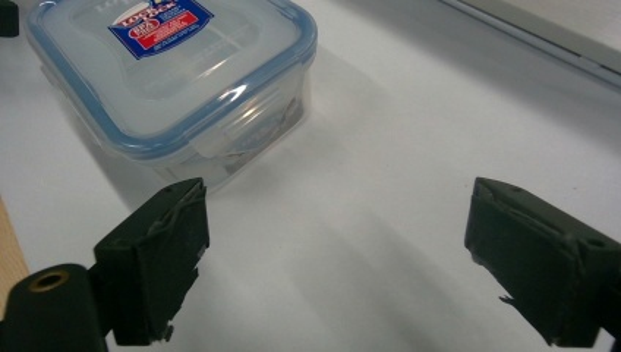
Q1. Looking at this photo, would you say pixel column 507, row 172 is nearer to the camera than the small container near column 172, row 72? Answer 'none' if you can't see it.
A1. no

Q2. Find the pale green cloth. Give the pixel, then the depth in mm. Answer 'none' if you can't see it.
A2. none

Q3. Less than 30 mm from the camera: is that where pixel column 595, row 313 is?
A3. no

Q4. Please report the distance between the lens and pixel column 545, row 264.
A4. 67 mm

